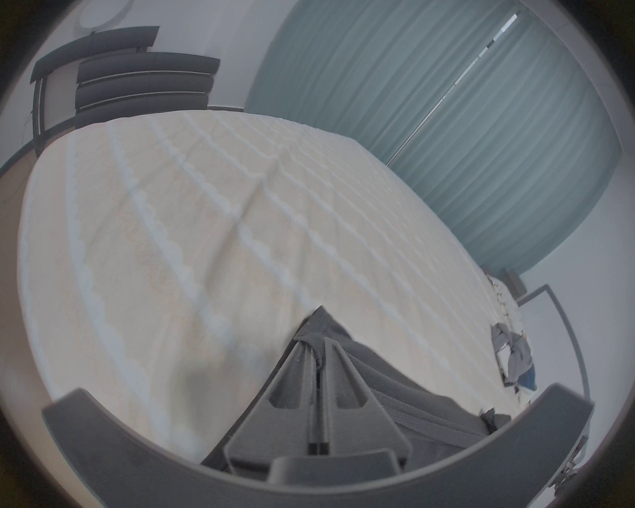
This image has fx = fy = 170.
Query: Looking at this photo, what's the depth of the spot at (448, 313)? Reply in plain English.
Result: Seen from the camera, the spot at (448, 313) lies at a depth of 0.300 metres.
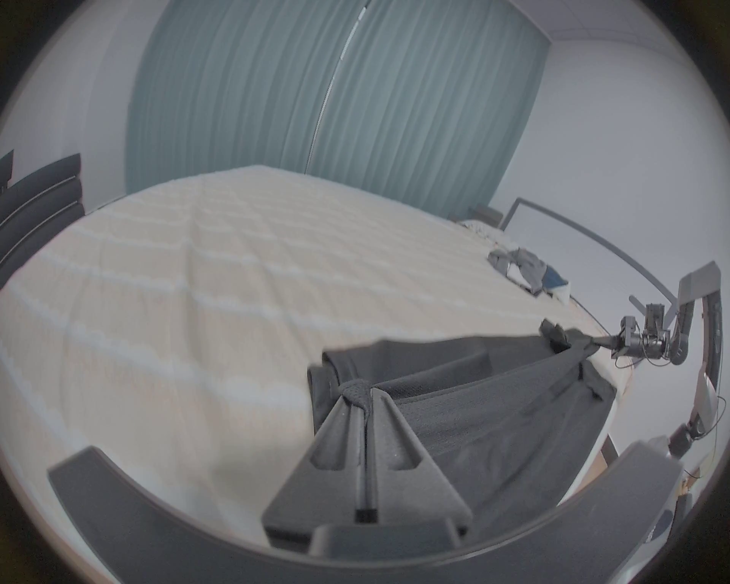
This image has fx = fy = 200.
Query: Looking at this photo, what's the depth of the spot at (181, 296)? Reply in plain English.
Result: Seen from the camera, the spot at (181, 296) lies at a depth of 0.136 metres.
